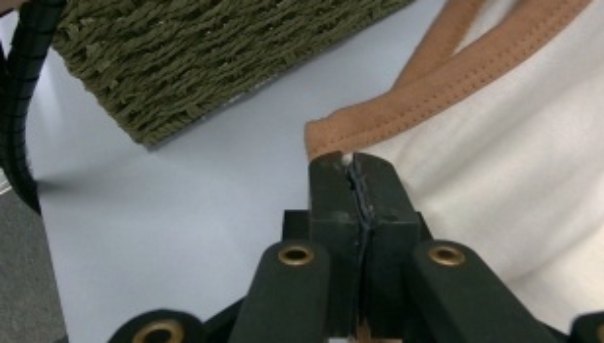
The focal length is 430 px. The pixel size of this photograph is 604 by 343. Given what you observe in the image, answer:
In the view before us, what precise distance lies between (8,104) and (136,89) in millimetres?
53

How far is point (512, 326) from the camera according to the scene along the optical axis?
0.055 meters

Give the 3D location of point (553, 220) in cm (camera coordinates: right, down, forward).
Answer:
(8.3, 1.6, 13.8)

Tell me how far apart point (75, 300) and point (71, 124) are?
0.111 m

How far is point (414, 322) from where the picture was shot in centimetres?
7.3

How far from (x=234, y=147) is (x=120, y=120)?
0.055 meters

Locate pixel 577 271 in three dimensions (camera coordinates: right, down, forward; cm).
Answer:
(8.5, 3.1, 13.0)

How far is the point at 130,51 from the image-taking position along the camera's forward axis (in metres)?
0.185

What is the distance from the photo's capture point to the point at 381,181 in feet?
0.300

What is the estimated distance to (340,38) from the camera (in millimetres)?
230

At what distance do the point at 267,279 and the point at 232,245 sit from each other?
0.119 meters

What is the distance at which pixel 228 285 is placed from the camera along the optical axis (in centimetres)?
17.2

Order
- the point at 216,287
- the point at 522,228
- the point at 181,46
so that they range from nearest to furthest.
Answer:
1. the point at 522,228
2. the point at 216,287
3. the point at 181,46

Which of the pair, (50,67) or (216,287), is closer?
(216,287)

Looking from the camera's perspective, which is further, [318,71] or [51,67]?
[51,67]

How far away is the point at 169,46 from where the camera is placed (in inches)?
7.52

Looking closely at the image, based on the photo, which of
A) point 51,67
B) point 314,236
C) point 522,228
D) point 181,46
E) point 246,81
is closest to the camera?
point 314,236

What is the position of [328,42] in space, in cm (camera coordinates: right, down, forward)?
(1.4, -7.0, 22.9)

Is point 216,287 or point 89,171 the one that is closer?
point 216,287

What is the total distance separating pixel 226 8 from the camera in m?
0.191

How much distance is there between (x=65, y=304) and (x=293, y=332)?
0.167m

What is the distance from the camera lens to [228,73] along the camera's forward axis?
0.212 metres
